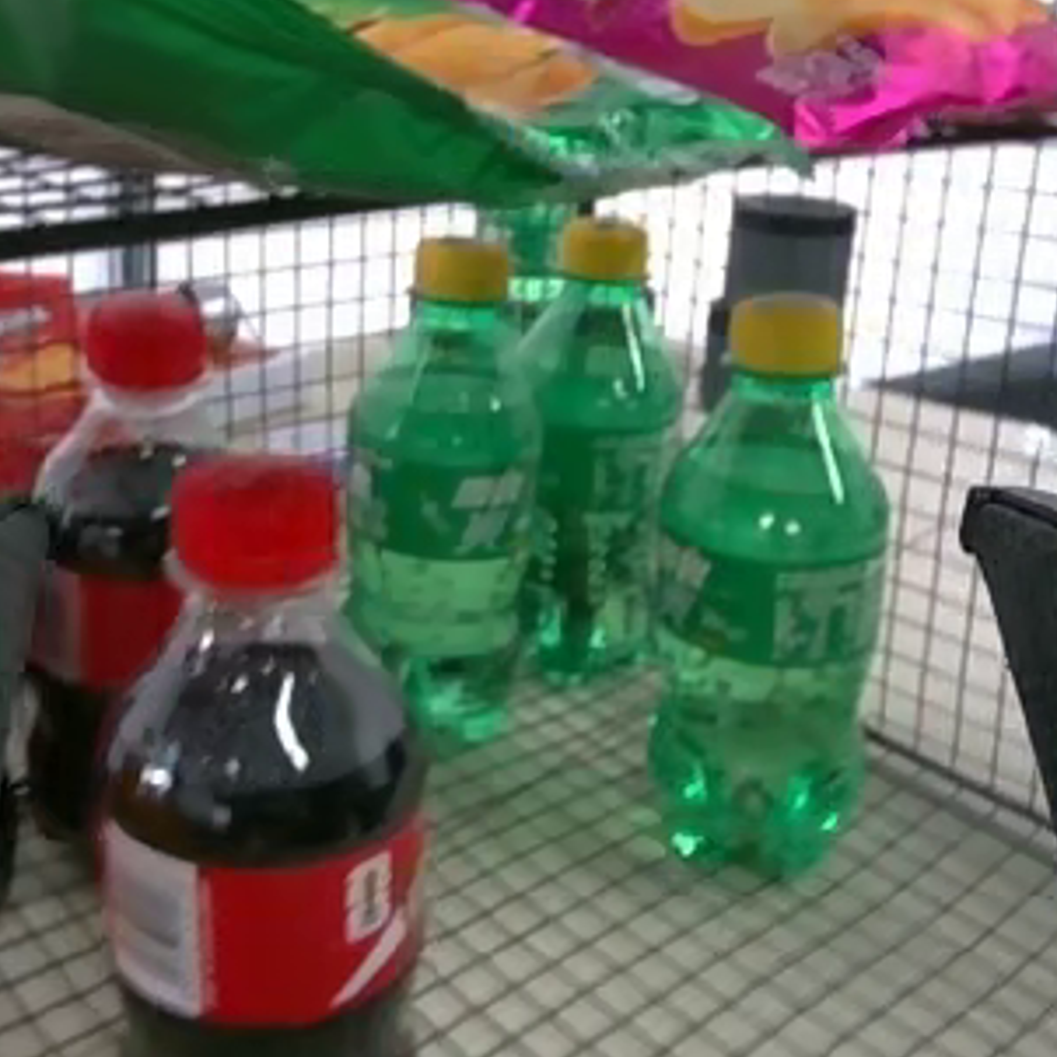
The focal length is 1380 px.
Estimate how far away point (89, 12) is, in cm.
14.5
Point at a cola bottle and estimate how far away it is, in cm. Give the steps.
Location: (260, 813)
Opposite edges: (102, 839), (421, 850)
Size in the image = √((421 - 102)² + (850 - 839)²) = 319 px
Physical size ≈ 5.7 cm
Depth = focal length · physical size / size in the image = 1380 · 5.7 / 319 = 24.7 cm
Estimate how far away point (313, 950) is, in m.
0.238
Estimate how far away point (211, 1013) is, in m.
0.240
